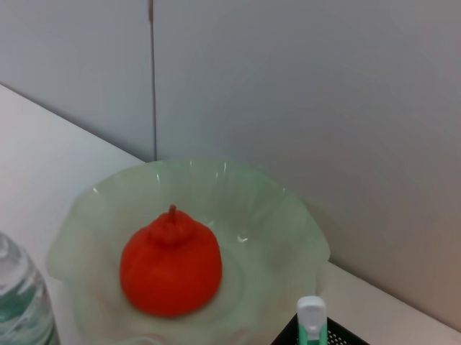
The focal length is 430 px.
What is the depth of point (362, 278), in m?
0.417
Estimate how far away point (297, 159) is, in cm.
40.0
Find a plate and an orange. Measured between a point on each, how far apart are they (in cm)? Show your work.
Plate: pixel (277, 216), depth ≈ 40.8 cm
Orange: pixel (171, 267), depth ≈ 33.2 cm
Offset in the image plane ≈ 9.4 cm
Depth offset = 40.8 − 33.2 = 7.6 cm
Total distance = √(offset in the image plane² + depth offset²) = √(9.4² + 7.6²) = 12.1 cm
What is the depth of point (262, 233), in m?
0.415
